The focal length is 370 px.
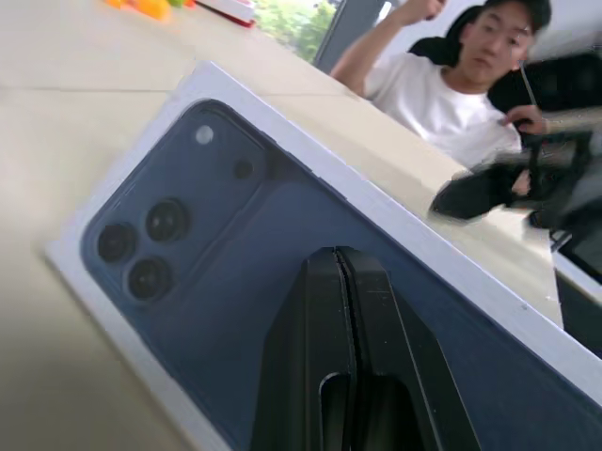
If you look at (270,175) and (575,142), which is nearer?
(270,175)

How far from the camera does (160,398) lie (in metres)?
0.12

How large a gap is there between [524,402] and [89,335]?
13.3cm

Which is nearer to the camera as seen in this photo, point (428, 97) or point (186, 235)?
point (186, 235)

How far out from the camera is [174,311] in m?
0.12

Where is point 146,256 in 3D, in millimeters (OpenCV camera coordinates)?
(-53, 9, 129)

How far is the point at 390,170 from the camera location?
1.351 ft

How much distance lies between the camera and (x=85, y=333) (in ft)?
0.42

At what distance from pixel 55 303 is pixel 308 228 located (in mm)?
94

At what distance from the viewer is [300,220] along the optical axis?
0.383 feet

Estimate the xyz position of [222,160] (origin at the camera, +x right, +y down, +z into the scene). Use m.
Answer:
(-0.027, -0.024, 0.128)

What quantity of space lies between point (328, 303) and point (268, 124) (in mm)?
75

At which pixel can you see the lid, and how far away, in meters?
(310,217), 0.116 meters

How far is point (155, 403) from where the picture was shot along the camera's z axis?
117 mm

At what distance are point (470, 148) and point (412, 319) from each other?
3.140 ft

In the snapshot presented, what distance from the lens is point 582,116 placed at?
199mm

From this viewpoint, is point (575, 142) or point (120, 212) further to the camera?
point (575, 142)

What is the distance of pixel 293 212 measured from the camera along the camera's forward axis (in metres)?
0.12
